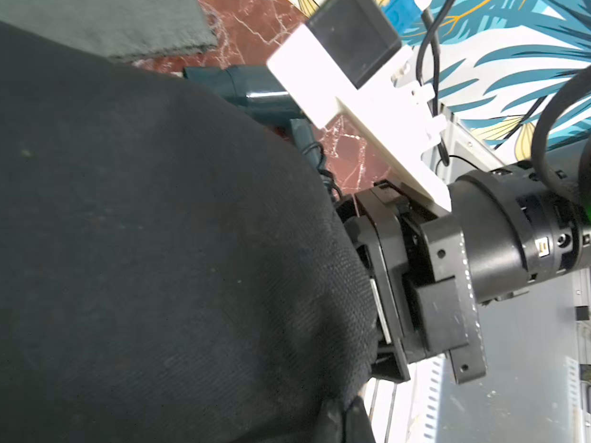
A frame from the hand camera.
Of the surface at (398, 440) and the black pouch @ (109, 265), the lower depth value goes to the black pouch @ (109, 265).
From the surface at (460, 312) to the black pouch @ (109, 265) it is 0.110m.
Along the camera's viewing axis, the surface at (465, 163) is 0.587m out.
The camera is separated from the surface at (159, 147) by 0.098m.
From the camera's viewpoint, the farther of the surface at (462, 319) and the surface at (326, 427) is the surface at (462, 319).
